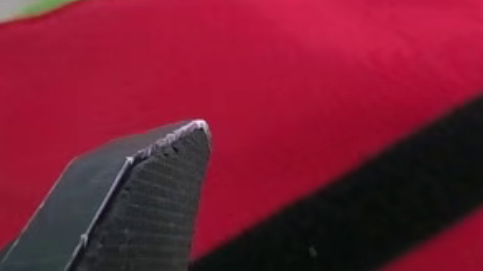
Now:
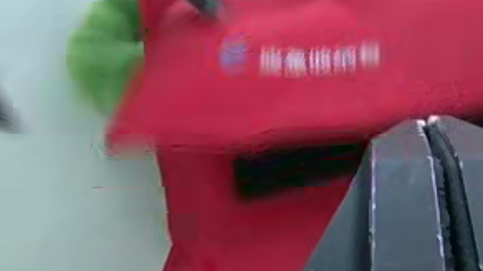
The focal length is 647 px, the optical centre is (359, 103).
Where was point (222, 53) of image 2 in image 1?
moved
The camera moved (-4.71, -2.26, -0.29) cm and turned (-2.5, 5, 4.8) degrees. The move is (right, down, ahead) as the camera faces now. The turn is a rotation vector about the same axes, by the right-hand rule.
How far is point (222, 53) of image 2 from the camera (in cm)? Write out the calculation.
Match in image 1: it moved, so can't triangulate
Estimated depth ≈ 18.1 cm
